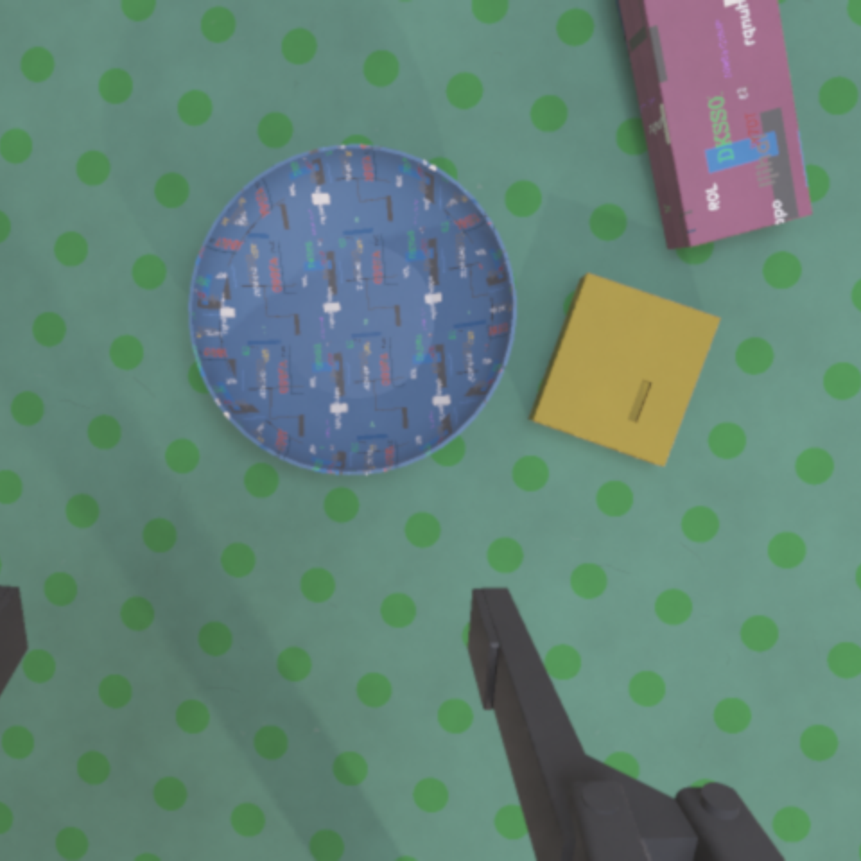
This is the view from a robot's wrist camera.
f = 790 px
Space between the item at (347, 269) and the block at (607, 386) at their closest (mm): 34 mm
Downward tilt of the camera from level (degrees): 88°
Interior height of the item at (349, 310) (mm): 51 mm
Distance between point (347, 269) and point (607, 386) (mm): 171 mm
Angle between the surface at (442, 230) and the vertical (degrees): 50°
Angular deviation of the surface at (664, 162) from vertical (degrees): 1°
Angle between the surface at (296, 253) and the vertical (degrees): 63°
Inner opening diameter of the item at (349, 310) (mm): 179 mm
